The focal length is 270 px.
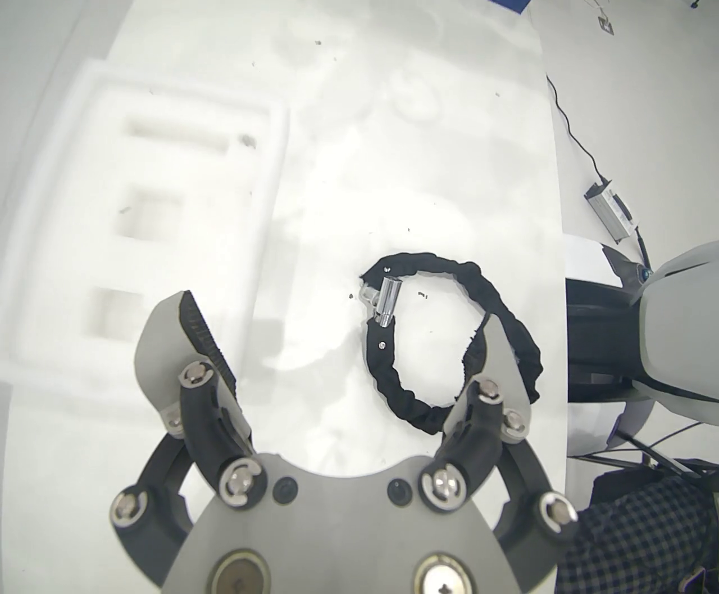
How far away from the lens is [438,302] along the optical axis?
30.9 centimetres

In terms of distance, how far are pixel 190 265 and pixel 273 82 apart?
9.66 inches

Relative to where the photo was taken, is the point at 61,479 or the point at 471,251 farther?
the point at 471,251

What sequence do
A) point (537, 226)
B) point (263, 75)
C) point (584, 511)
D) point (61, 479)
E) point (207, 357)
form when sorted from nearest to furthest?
point (207, 357) → point (61, 479) → point (263, 75) → point (537, 226) → point (584, 511)

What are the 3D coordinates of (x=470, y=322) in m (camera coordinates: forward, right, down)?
(0.314, 0.148, 0.023)

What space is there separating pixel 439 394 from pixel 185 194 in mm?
325

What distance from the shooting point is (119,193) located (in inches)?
9.07

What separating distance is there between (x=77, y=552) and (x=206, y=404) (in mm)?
301

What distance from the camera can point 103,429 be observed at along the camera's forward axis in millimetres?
224

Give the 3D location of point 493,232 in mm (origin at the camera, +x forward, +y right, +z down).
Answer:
(338, 190, -88)

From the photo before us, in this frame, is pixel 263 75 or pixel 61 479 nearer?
pixel 61 479

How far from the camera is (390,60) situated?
34.6 centimetres

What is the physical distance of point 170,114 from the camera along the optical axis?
24.7 cm

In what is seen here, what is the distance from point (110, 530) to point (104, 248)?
24.8 centimetres

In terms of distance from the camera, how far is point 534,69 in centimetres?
39.8

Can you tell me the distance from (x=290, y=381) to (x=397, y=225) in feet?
0.688

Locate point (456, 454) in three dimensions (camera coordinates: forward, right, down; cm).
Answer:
(7.0, 3.0, 4.0)

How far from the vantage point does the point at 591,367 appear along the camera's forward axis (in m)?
0.635

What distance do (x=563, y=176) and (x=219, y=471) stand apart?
5.574 feet

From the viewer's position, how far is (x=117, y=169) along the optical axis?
9.14 inches

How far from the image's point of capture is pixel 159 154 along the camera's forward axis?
242 millimetres

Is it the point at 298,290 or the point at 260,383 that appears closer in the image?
the point at 260,383

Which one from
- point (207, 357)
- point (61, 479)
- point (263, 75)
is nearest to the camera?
point (207, 357)
